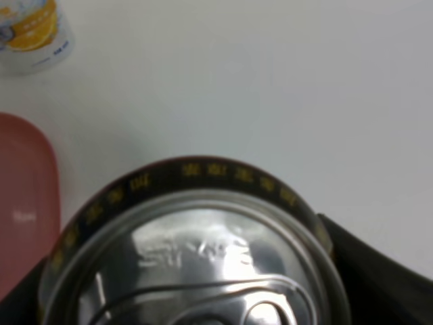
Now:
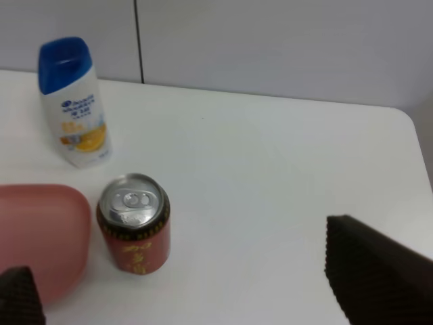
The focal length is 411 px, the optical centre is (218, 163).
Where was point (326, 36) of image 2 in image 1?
out of view
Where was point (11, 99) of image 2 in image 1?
out of view
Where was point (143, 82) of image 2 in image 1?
out of view
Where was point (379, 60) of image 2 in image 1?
out of view
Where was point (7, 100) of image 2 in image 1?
out of view
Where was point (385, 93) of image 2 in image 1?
out of view
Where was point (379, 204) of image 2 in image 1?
out of view
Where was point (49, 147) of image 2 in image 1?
out of view
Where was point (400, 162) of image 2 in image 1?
out of view
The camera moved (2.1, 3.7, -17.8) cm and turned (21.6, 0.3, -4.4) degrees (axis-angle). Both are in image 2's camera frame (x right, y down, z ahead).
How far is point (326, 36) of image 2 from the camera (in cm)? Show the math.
In image 1: out of view, so can't triangulate
Depth by eye ~ 52.7 cm
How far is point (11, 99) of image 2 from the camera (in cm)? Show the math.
In image 1: out of view, so can't triangulate
Depth by eye ~ 53.7 cm
